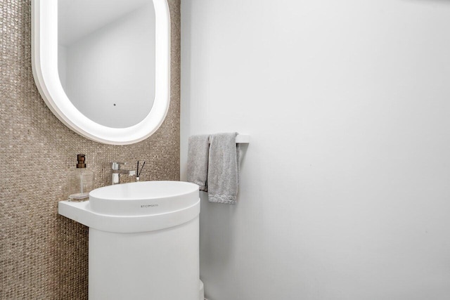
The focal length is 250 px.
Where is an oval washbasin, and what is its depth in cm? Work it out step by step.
Location: (144, 198)
Endpoints: (89, 202), (197, 194)
Size in the image = sqrt((197 - 89)^2 + (202 - 194)^2) = 108 px
True size: about 39.4 cm
Distance from the camera = focal length * true size / size in the image = 250 * 39.4 / 108 = 91.2 cm
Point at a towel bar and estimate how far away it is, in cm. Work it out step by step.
Location: (242, 139)
Endpoints: (209, 141), (249, 138)
Size in the image = sqrt((249 - 209)^2 + (141 - 138)^2) = 40 px
True size: about 19.3 cm
Distance from the camera = focal length * true size / size in the image = 250 * 19.3 / 40 = 120.6 cm
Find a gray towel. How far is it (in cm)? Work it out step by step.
Location: (223, 168)
Endpoints: (222, 202), (225, 133)
Size in the image = sqrt((225 - 222)^2 + (202 - 133)^2) = 69 px
True size: about 33.3 cm
Distance from the camera = focal length * true size / size in the image = 250 * 33.3 / 69 = 120.7 cm
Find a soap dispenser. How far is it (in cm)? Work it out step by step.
Location: (80, 181)
Endpoints: (78, 201), (83, 154)
Size in the image = sqrt((83 - 78)^2 + (201 - 154)^2) = 47 px
True size: about 19.7 cm
Distance from the camera = focal length * true size / size in the image = 250 * 19.7 / 47 = 104.8 cm
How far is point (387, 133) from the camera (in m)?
0.922
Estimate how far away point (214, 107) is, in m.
1.363
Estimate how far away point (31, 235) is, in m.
0.942
